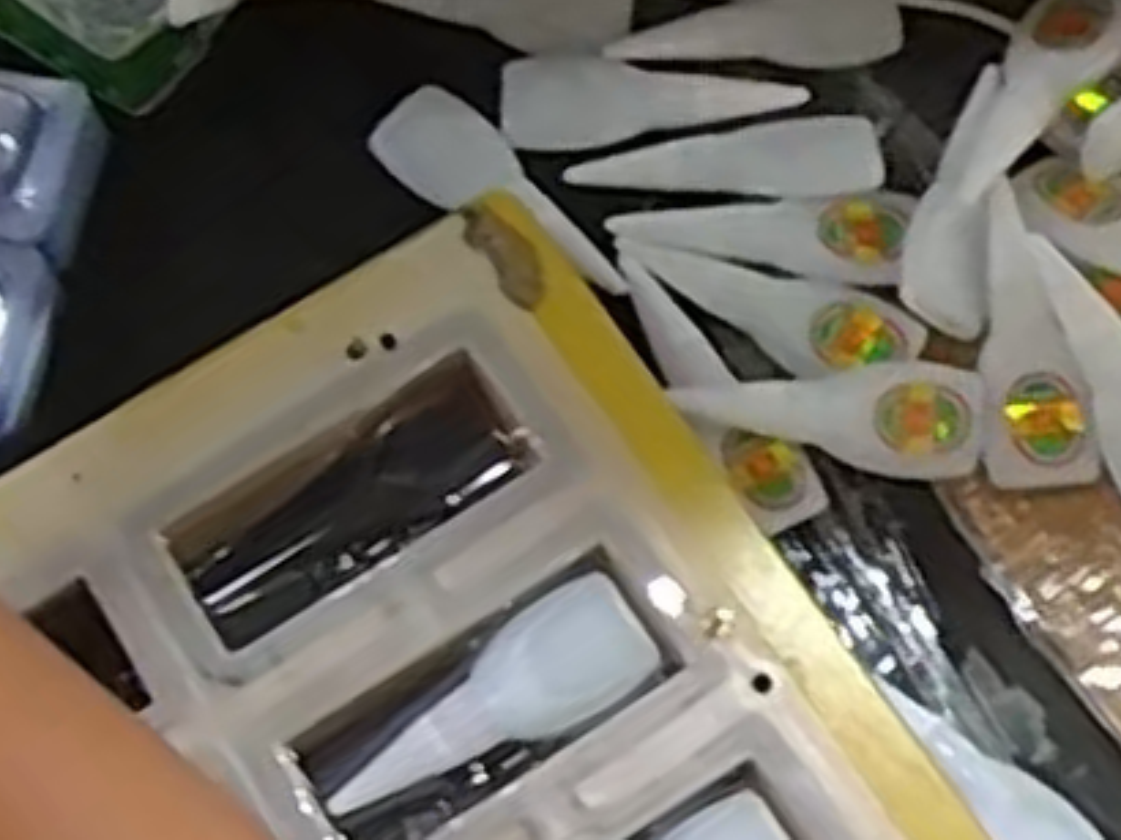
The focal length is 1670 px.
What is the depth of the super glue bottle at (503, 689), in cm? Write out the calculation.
Edge pixels: (332, 814), (634, 612)
Physical size: about 8.9 cm
Size in the image = sqrt((634 - 332)^2 + (814 - 612)^2) = 363 px
Depth = focal length * physical size / size in the image = 1670 * 8.9 / 363 = 40.9 cm
